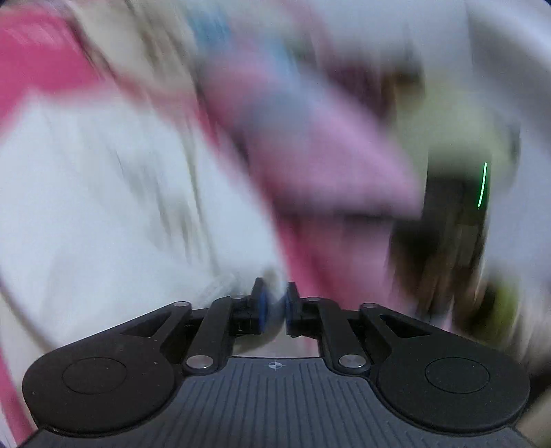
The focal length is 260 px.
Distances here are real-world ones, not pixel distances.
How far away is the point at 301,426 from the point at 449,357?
0.045 meters

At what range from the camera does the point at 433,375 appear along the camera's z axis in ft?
0.160

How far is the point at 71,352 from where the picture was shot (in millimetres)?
49

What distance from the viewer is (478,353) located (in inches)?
1.99

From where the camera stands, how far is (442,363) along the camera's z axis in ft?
0.170

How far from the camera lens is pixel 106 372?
1.83 inches

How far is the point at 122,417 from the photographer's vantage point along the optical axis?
35 mm

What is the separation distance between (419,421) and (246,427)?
3.6 centimetres

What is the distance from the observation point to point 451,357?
5.2 cm

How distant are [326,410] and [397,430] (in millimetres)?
16

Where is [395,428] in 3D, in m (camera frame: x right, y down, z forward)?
(0.024, 0.040, 0.035)

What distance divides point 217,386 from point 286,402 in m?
0.016

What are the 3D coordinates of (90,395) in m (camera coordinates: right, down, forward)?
(-0.043, 0.039, 0.038)

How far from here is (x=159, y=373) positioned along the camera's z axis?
5.1 cm

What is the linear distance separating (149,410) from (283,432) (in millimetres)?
28

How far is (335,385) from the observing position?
50mm

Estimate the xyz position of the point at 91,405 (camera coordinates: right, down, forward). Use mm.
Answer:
(-41, 40, 35)
